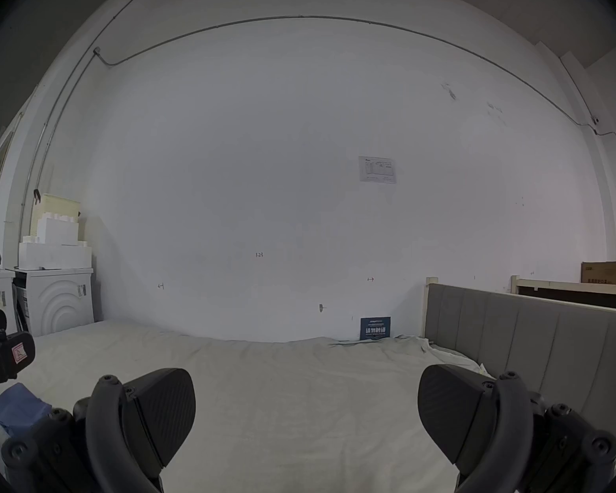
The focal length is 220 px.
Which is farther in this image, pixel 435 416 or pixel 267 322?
pixel 267 322

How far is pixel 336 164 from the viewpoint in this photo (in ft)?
4.100

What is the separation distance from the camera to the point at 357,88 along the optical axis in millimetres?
1295

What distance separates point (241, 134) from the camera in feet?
4.176

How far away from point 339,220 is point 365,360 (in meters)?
0.729

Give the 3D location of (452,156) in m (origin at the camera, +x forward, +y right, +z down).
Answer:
(1.258, 0.982, -0.632)

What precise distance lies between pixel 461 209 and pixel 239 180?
55.21 inches

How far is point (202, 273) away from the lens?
3.929 ft

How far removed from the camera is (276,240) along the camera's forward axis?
121.5cm

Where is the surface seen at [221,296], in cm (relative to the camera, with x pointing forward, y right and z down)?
(118.6, -48.7, 27.8)

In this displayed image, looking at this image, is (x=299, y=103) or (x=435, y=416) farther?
(x=299, y=103)

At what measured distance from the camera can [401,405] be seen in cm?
48.6

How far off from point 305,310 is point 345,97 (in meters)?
1.378

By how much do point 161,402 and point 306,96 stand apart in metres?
1.630

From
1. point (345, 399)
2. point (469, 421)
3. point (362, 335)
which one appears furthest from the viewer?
point (362, 335)

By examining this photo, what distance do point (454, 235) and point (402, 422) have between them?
1176 mm

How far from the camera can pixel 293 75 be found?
1.311 meters

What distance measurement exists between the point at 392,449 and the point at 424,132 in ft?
5.428

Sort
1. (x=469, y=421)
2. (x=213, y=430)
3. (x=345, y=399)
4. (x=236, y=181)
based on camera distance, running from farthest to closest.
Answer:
(x=236, y=181) > (x=345, y=399) > (x=213, y=430) > (x=469, y=421)

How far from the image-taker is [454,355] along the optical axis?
2.263ft

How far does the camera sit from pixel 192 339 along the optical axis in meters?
1.024

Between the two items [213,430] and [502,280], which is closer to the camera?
[213,430]

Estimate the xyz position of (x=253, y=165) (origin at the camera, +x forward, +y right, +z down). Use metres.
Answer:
(1.253, -0.320, -0.478)
